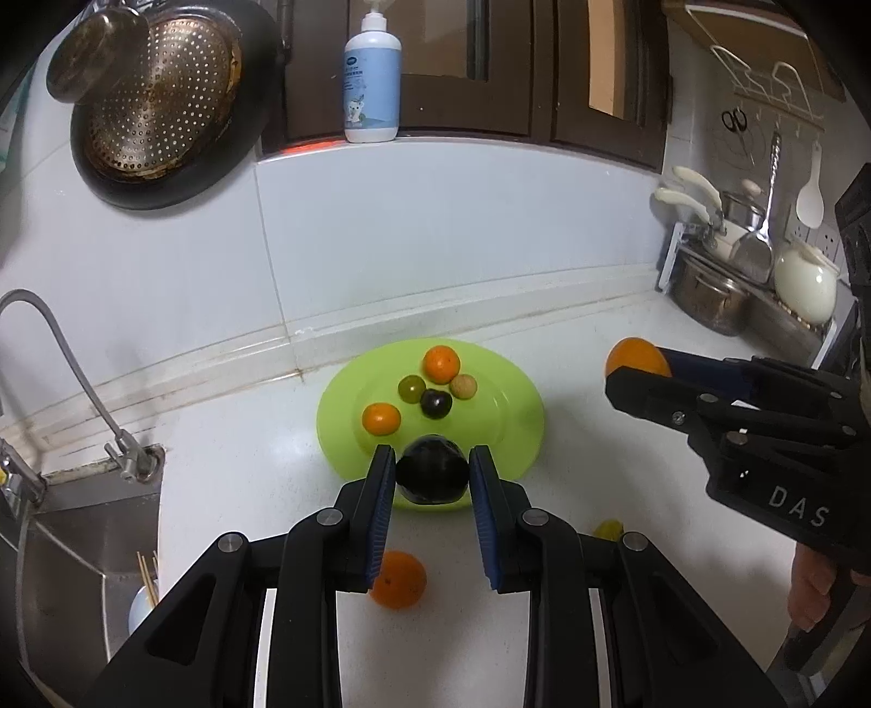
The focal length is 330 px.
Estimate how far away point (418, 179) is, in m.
0.31
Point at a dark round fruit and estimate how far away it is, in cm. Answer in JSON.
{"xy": [433, 478], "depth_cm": 11.2}
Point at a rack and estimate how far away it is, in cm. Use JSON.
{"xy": [669, 257], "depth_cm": 52.5}
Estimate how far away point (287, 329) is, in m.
0.36
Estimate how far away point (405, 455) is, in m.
0.12
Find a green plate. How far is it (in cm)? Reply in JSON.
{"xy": [517, 414], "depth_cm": 31.3}
